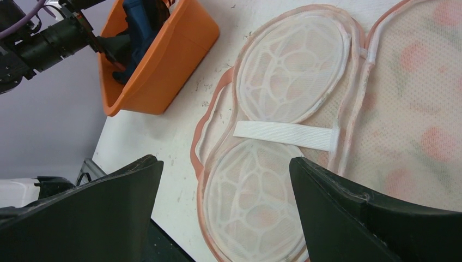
A list sorted from nearest to farthest from the camera puts the white elastic strap located at column 313, row 137 before the peach strap located at column 226, row 77. Is that order correct or wrong?
=> Correct.
If you read the image row by row starting at the bottom edge, which of the white elastic strap located at column 313, row 137 or the peach strap located at column 226, row 77 comes up first?
=> The white elastic strap.
Cutting the photo along a vertical line between the peach strap located at column 226, row 77 and the white elastic strap located at column 313, row 137, which half, left or right, would the peach strap located at column 226, row 77 end up in?
=> Left.
Suppose a cable pulls the white elastic strap located at column 313, row 137 and the peach strap located at column 226, row 77 toward the lens at the same speed. Does the white elastic strap located at column 313, row 137 arrive first?
=> Yes.
Suppose the white elastic strap located at column 313, row 137 is pushed on its right side, camera view. Does it slide toward the peach strap located at column 226, row 77?
=> Yes.
